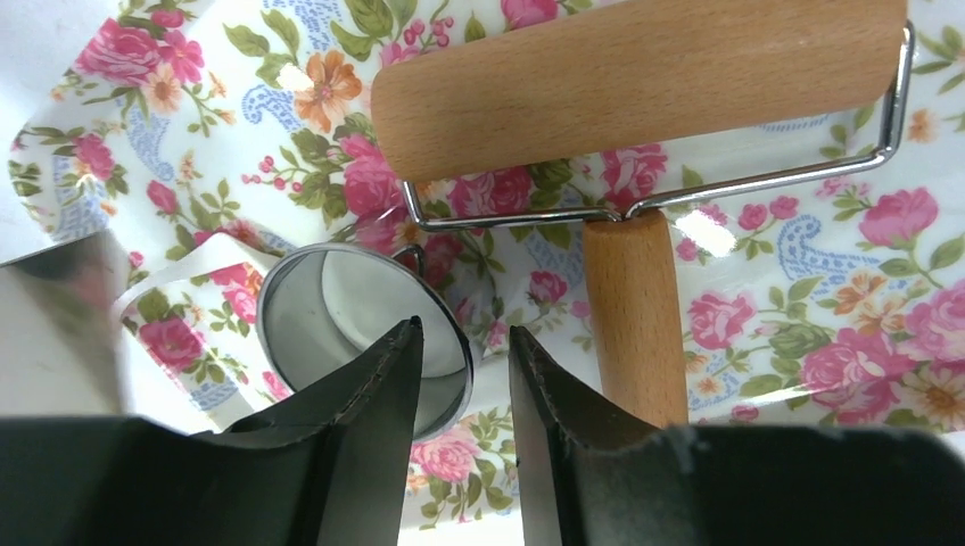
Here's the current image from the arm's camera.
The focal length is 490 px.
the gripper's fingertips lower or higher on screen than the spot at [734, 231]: lower
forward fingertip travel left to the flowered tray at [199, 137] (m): 0.064
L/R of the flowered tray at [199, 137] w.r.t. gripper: left
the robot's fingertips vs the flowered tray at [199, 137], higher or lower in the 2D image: lower
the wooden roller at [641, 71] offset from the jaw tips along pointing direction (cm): 1.4
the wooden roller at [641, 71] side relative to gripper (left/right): right
